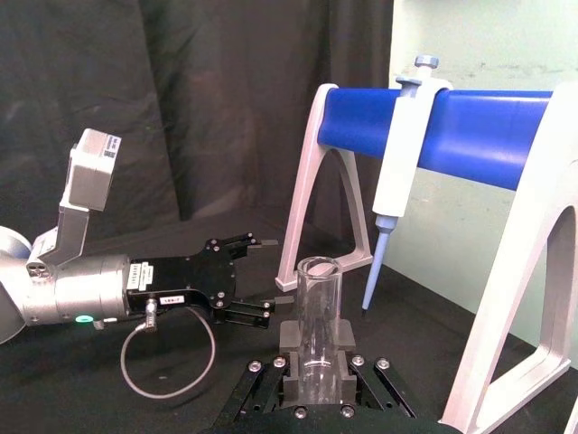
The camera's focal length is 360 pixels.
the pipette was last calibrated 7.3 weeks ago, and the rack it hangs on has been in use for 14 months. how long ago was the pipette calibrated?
it was last calibrated 7.3 weeks ago.
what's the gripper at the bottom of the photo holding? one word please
tube
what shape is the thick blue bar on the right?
it's a long, rounded bar, like a cylinder.
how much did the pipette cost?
can't tell from the photo
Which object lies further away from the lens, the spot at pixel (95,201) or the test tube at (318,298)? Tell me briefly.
The spot at pixel (95,201).
